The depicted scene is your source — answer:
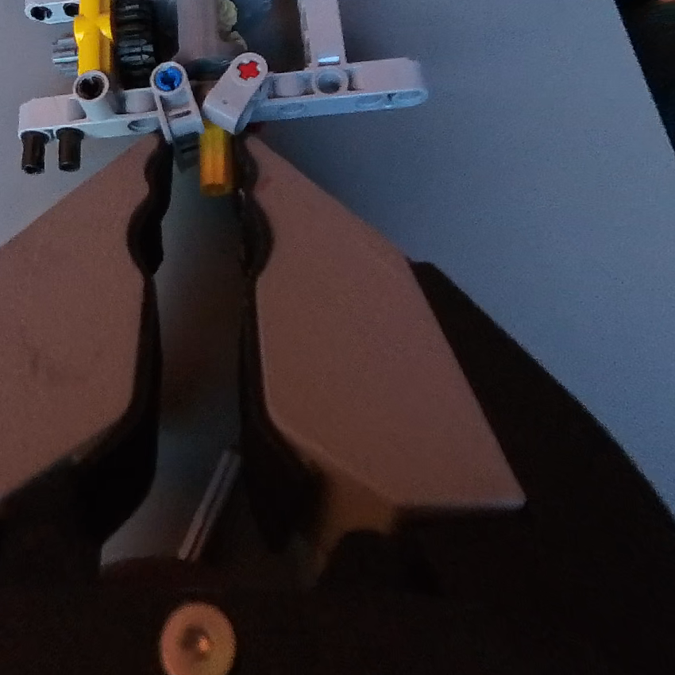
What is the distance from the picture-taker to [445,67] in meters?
0.160

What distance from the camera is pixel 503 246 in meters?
0.161

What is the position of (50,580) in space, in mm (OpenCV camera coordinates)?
(-26, 21, 59)

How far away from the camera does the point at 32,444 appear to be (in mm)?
68

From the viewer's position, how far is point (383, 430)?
77 millimetres

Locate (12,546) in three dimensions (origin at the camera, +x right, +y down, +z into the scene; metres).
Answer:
(-0.030, 0.019, 0.060)

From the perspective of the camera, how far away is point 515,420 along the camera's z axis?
0.081m

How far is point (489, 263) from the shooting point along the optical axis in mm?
160

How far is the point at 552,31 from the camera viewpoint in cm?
16.6

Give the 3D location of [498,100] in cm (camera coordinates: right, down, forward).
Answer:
(4.0, -6.0, 16.2)

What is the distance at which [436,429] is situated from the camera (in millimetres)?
79

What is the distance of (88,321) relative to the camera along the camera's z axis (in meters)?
0.081
